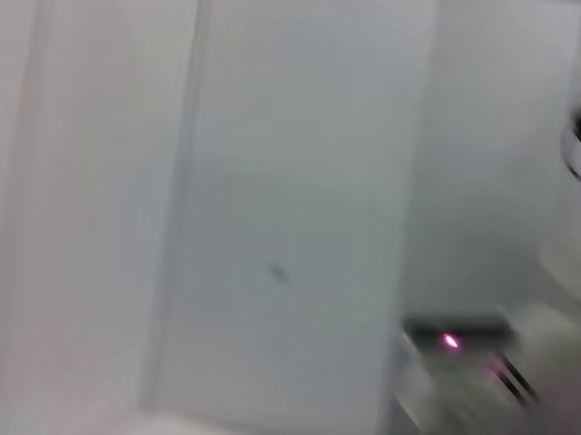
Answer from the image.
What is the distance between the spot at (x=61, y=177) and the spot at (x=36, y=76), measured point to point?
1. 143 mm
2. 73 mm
2.
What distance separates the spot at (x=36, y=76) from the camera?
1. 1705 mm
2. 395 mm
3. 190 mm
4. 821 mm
2.
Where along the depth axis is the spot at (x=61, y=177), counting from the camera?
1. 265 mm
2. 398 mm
2.
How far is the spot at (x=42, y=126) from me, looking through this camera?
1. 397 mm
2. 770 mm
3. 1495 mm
1.
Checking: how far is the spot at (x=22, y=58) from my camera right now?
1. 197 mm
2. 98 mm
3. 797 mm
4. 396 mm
4.
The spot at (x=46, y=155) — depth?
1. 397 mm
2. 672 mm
1.
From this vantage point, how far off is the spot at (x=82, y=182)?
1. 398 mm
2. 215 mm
1.
